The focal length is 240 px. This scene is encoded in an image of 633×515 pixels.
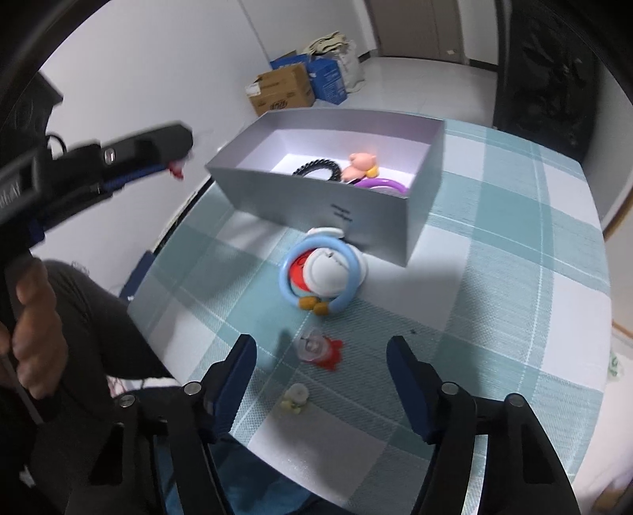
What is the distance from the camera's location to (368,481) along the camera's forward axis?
97mm

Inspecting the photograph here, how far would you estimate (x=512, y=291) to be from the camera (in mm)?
124

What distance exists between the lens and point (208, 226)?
0.236m

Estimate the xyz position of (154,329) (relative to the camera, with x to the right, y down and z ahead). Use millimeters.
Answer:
(-162, 53, 190)

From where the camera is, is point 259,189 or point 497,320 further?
point 259,189

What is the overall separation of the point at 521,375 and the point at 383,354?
0.295 ft

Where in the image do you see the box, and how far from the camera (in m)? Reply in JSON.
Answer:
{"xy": [316, 197], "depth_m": 0.142}

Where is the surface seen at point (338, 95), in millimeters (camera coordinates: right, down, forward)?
(91, -1009, 1104)

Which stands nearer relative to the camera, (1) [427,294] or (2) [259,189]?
(1) [427,294]

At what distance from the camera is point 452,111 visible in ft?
2.951

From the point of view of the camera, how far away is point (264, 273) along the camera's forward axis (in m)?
0.185

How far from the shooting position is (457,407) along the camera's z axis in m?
0.060

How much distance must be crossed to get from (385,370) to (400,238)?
0.246 feet

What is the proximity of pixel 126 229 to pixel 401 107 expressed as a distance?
55.40 inches

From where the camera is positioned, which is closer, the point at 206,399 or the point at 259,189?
the point at 206,399

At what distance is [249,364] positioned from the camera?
0.325 feet

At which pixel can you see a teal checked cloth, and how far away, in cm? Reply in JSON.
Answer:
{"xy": [494, 317], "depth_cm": 12.2}

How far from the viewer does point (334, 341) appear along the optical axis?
0.144m

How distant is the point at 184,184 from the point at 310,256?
3.321 ft
